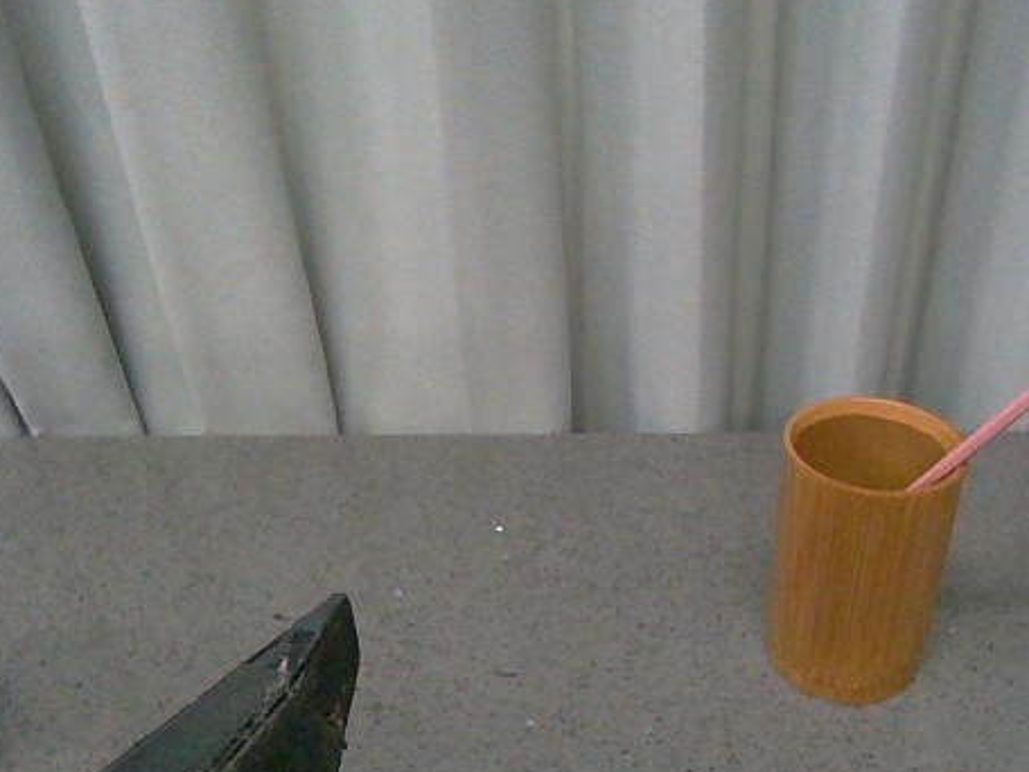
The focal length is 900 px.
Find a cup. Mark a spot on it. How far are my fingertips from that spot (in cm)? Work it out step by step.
Where the fingertips would meet: pixel (705, 618), depth ≈ 10.0 cm
Cup: pixel (863, 542), depth ≈ 38.5 cm
Forward = object depth - fingertip depth = 38.5 - 10.0 = 28.5 cm
Right of the fingertips ≈ 9.0 cm
Down from the fingertips ≈ 3.1 cm
Straight-line distance = sqrt(forward^2 + right^2 + down^2) = sqrt(28.5^2 + 9.0^2 + 3.1^2) = 30.0 cm
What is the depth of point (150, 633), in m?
0.482
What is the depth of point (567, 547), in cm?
54.1
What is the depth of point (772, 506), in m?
0.577
